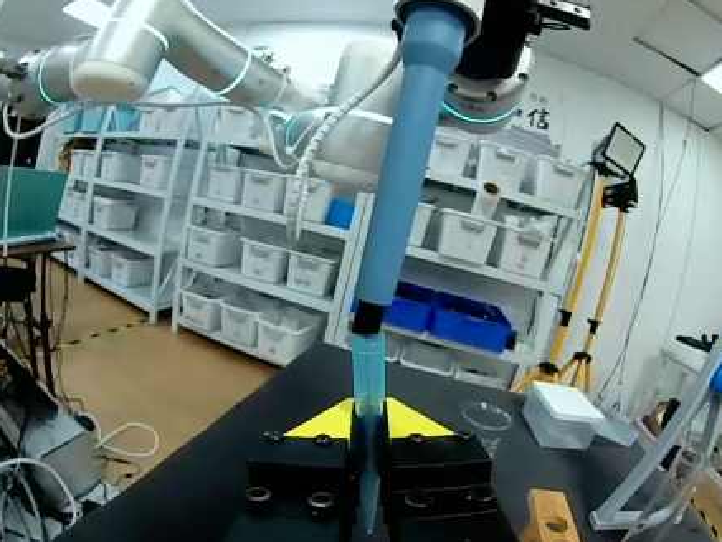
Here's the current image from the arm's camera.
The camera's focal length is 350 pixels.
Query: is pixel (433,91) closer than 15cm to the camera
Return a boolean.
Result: True
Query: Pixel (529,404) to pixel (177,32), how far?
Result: About 0.835m.
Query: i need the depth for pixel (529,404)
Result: About 0.535m.
